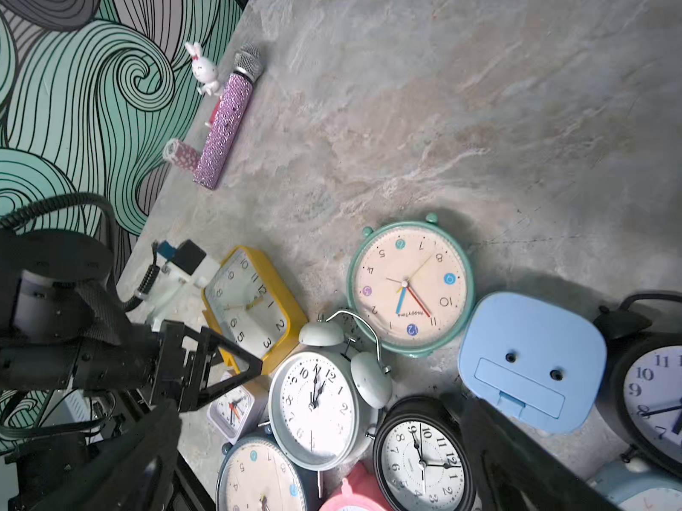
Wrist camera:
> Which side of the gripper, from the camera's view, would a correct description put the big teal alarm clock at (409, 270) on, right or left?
right
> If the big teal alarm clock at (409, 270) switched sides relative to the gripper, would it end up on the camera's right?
no
